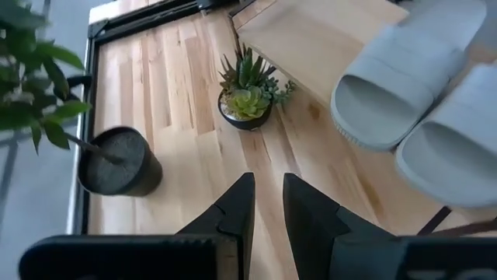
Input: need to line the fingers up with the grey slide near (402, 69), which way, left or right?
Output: Right.
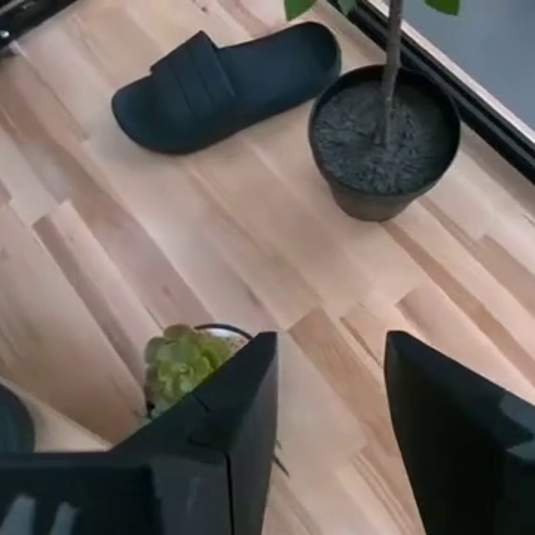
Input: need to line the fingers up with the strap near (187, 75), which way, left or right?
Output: Left.
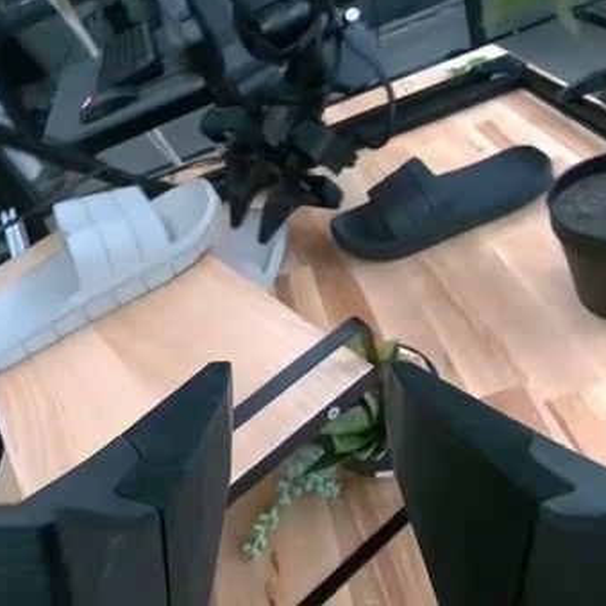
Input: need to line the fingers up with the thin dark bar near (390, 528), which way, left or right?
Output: Right.
